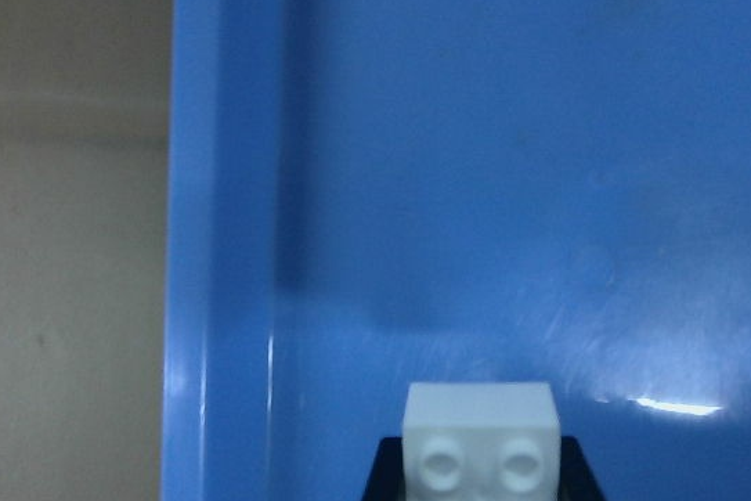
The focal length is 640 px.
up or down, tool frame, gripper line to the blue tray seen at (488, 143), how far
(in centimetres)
up: 8.3

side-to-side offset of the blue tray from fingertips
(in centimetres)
right: 0.6

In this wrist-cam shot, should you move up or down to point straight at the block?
up

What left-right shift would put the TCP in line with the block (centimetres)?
left: 0.2

